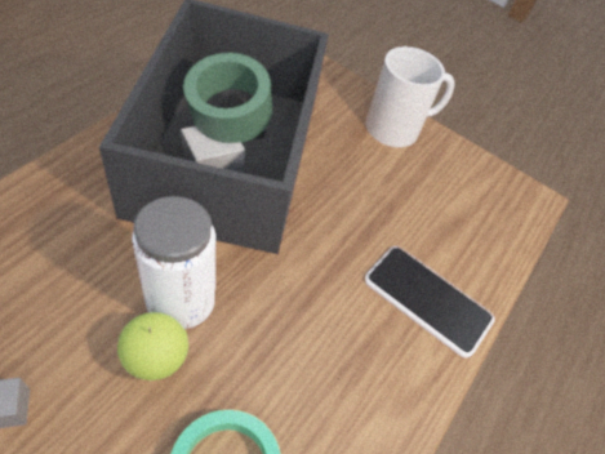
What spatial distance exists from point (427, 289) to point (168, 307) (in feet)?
1.02

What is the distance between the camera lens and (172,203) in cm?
47.7

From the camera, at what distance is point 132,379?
0.52 m

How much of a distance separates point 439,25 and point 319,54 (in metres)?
2.05

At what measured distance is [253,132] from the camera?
0.66 meters

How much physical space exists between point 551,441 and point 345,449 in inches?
42.63

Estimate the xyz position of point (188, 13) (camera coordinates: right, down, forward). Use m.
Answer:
(-0.153, -0.288, 0.718)

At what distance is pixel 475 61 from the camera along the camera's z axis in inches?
92.80

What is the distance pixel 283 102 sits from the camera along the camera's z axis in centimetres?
80.3

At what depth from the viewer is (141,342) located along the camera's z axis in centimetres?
48.0

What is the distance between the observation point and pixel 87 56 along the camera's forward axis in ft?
6.45

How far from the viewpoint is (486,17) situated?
2614mm

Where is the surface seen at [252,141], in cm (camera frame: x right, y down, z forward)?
(-7.1, -12.2, 74.2)

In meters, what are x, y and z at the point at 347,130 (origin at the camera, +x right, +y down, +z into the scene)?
(0.070, -0.147, 0.791)

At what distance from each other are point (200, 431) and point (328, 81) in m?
0.59

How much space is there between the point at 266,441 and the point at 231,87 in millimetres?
453

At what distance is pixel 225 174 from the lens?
54.0 cm

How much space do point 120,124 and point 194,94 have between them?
0.357 feet
